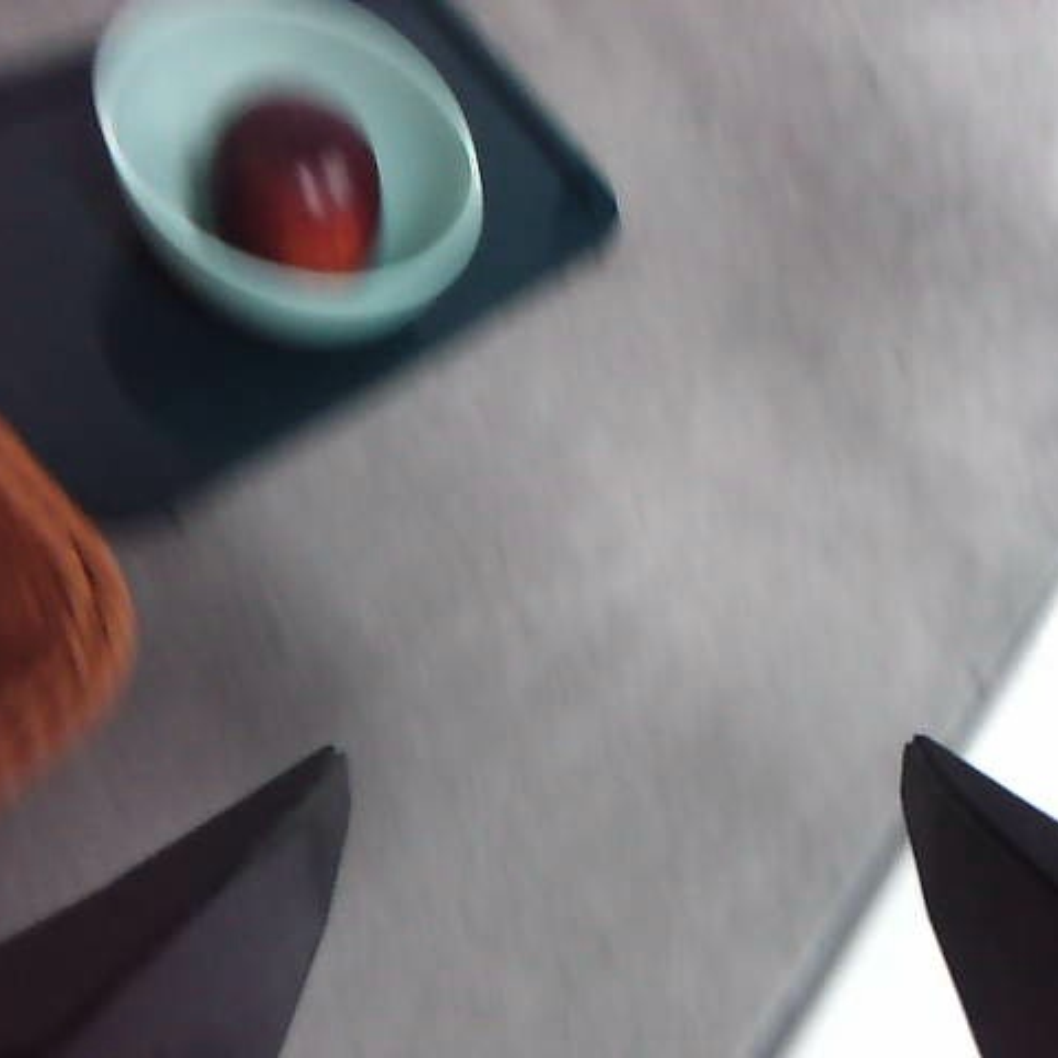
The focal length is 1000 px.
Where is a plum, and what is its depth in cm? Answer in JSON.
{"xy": [298, 186], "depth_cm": 33.8}
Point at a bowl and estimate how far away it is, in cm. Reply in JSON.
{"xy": [428, 155], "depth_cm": 38.6}
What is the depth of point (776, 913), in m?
0.36
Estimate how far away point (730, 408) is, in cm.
45.3
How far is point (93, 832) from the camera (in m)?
0.29
